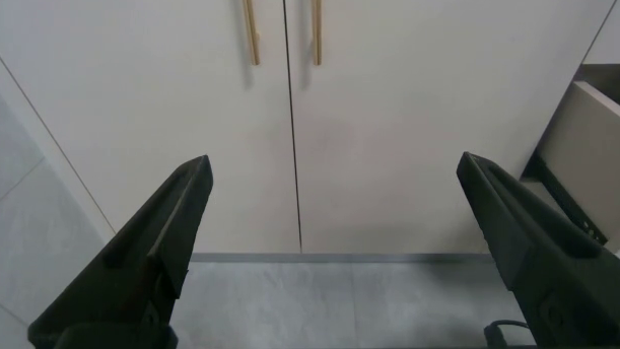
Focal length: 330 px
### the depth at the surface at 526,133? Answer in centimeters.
about 51.3 cm

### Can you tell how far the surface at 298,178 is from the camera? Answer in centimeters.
about 58.9 cm

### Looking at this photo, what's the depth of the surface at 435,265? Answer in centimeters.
about 83.5 cm

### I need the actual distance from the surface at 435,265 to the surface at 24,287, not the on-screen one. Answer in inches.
about 33.6 in

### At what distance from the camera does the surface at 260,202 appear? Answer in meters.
about 0.633 m

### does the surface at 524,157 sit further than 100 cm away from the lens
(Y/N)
N

